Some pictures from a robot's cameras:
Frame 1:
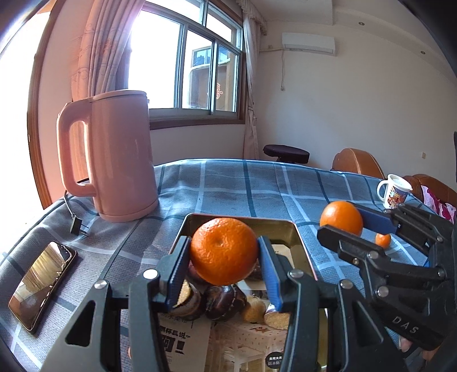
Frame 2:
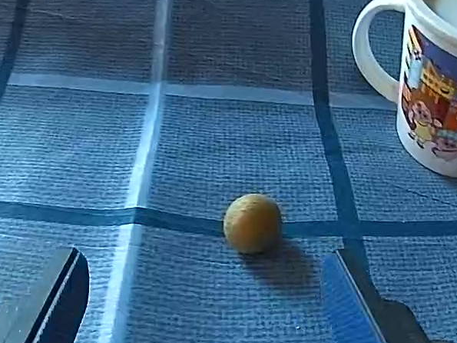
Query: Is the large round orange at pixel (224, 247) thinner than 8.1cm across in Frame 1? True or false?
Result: True.
